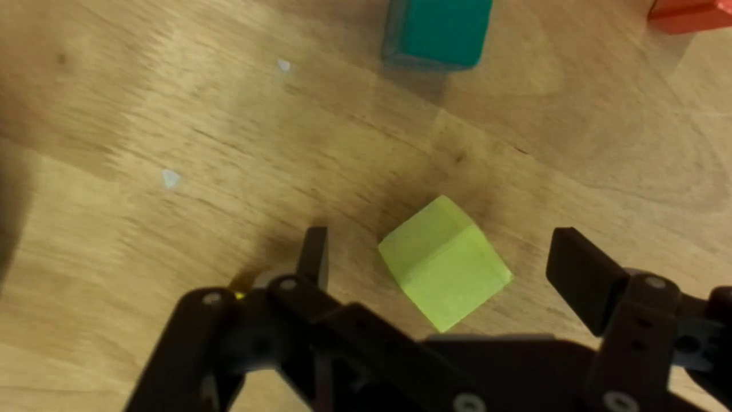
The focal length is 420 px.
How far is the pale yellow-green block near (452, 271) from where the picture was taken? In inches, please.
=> 5.6
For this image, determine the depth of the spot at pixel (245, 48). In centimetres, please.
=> 14.6
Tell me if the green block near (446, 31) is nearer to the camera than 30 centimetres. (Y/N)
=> Y
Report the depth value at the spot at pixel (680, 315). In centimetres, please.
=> 11.0
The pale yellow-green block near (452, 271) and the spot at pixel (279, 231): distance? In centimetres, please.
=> 6.8
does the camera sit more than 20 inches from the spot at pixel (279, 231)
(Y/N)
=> N
